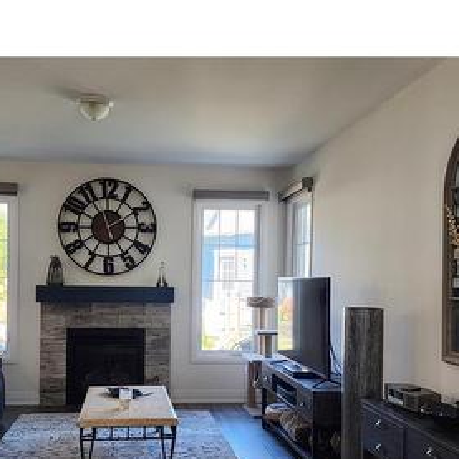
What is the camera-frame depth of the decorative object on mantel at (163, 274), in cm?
549.6
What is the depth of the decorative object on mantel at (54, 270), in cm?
531.6
